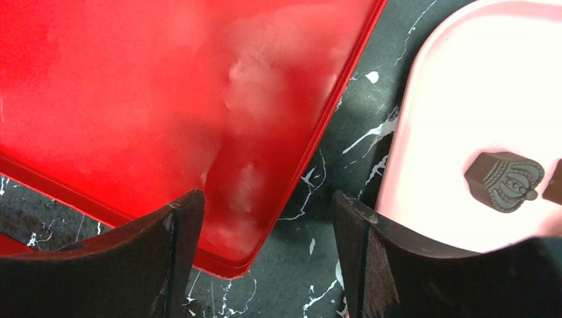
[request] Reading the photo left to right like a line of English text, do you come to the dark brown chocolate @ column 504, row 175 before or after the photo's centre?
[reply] After
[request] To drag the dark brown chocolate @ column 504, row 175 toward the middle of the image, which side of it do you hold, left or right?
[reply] Left
